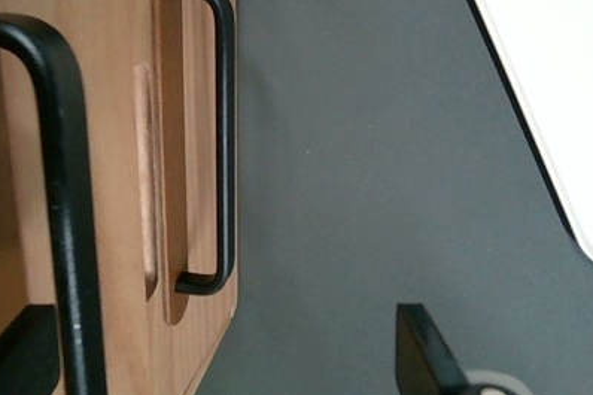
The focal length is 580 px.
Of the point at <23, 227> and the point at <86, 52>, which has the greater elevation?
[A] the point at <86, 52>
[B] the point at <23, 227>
[B] the point at <23, 227>
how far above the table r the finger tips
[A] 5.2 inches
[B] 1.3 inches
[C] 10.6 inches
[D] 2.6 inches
[C] 10.6 inches
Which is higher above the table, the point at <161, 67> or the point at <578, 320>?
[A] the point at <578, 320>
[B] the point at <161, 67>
[B] the point at <161, 67>
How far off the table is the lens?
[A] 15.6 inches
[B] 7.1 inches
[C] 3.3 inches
[A] 15.6 inches
